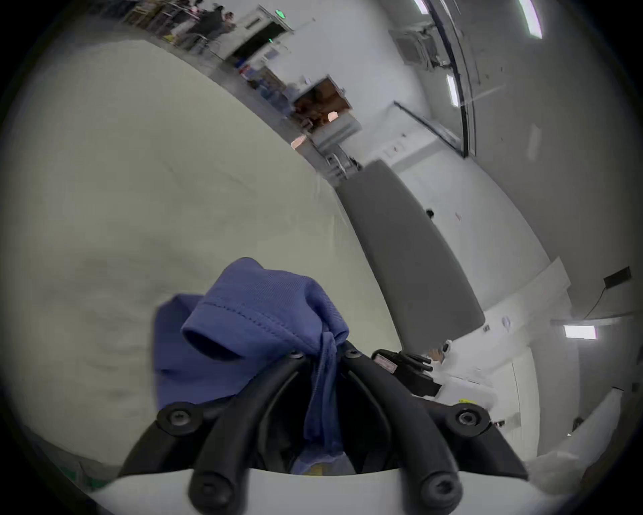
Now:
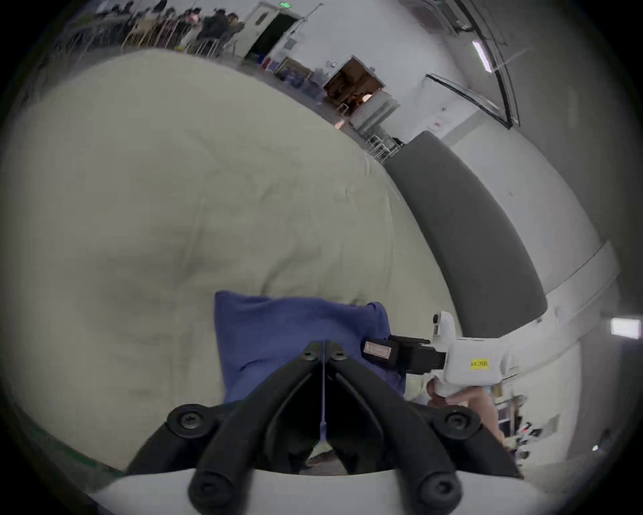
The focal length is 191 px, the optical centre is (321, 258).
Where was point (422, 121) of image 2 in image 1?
[380, 145]
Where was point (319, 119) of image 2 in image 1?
[274, 139]
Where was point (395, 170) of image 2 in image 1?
[343, 193]
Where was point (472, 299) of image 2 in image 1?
[410, 317]
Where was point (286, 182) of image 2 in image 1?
[225, 211]
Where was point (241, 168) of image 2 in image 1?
[185, 197]
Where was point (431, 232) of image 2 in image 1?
[372, 254]
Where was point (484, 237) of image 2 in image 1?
[423, 261]
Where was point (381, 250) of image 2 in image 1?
[314, 275]
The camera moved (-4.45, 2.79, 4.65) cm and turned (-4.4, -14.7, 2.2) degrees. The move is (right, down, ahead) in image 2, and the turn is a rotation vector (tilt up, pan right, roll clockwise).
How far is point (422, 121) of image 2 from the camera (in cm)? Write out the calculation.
Match in image 1: (380, 145)
Lens distortion: too large to triangulate
Depth ≈ 601.9 cm
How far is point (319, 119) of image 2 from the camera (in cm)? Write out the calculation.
Match in image 1: (274, 139)
Lens distortion: too large to triangulate
Depth ≈ 92.9 cm
